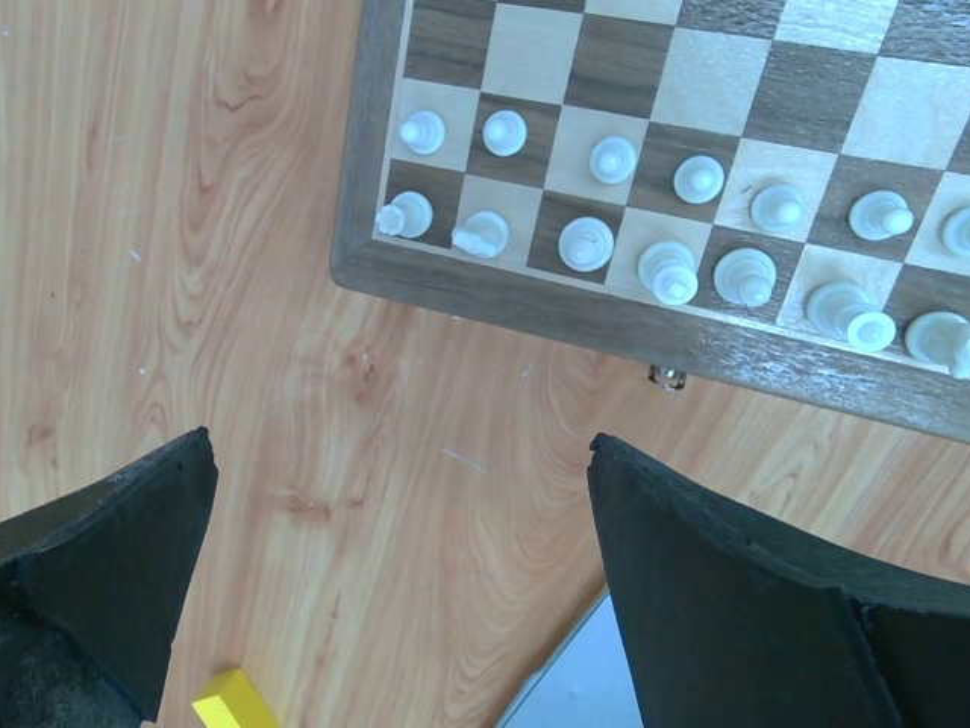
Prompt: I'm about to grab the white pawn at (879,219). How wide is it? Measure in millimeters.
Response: 18 mm

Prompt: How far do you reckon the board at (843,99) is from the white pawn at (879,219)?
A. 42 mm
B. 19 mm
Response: A

